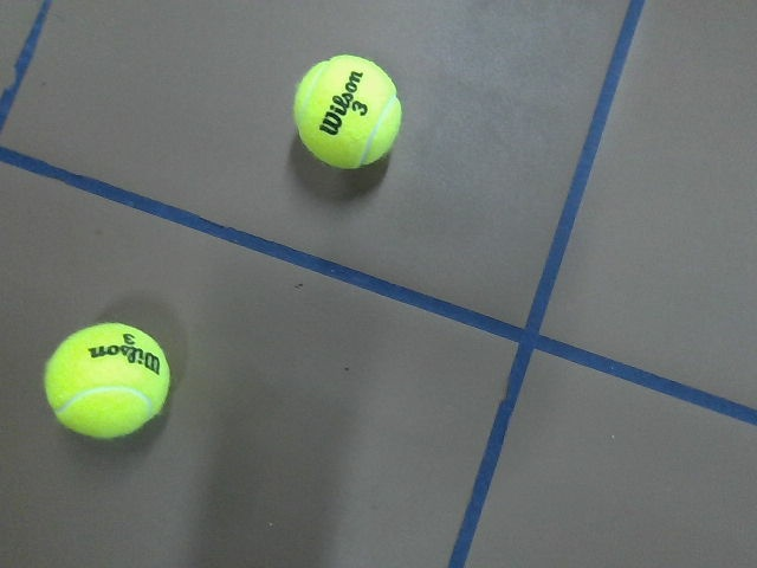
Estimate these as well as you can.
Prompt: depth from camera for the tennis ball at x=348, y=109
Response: 32.3 cm

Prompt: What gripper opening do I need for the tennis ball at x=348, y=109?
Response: 6.4 cm

